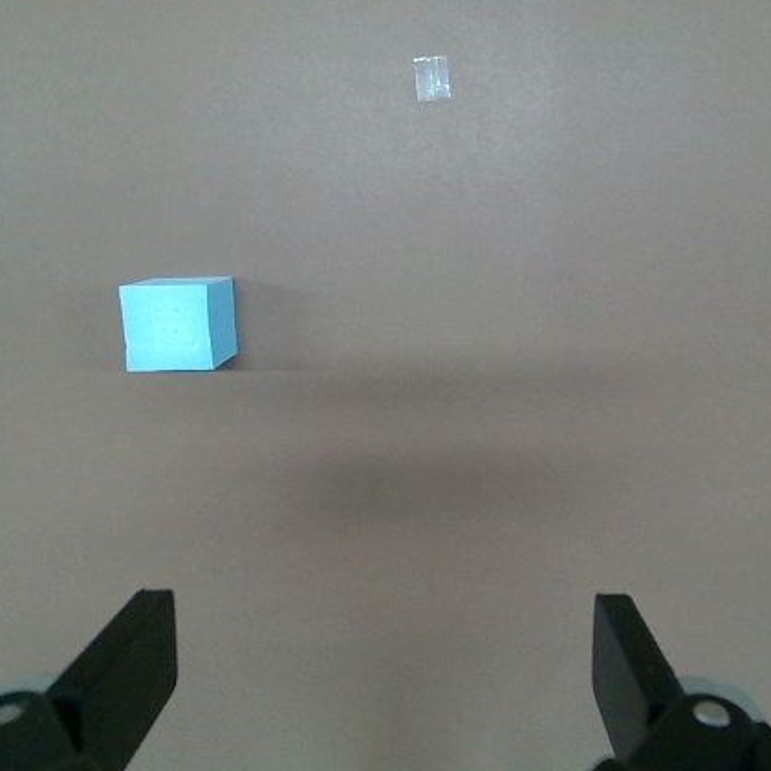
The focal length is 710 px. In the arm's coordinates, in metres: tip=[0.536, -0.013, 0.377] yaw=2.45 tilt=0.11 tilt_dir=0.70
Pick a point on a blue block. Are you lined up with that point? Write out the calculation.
Blue block: at (180, 321)
Where the gripper would land: (428, 324)
Offset right in the image ≈ -0.169 m
Offset up in the image ≈ 0.013 m
Image right, in the arm's axes = (cos(yaw), sin(yaw)) = (cos(2.45), sin(2.45)) = (-0.770, 0.638)
Image up, in the arm's axes = (-sin(yaw), cos(yaw)) = (-0.638, -0.770)
Move = offset right × image right + offset up × image up = -0.169 × (-0.770, 0.638) + 0.013 × (-0.638, -0.770) = (0.122, -0.118) m
New position = tip + move = (0.536, -0.013) + (0.122, -0.118) = (0.658, -0.131) m
Length of the move = √(0.122² + (-0.118)²) = 0.170 m
Lined up (within 0.02 m)? 0.170 ≥ 0.02, so no
